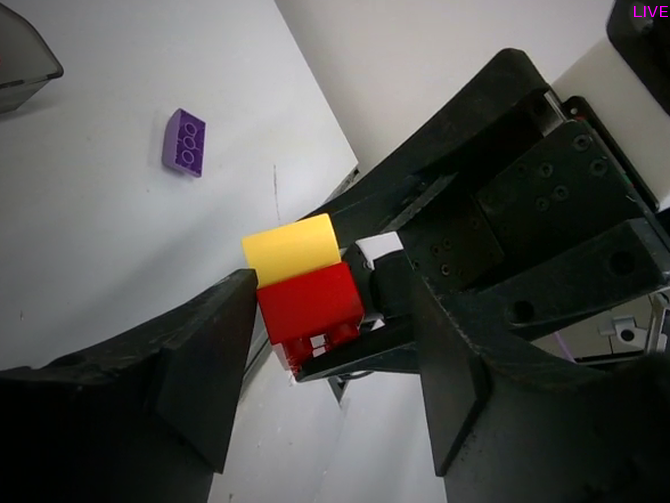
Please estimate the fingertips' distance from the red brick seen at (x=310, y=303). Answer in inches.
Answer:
~0.4 inches
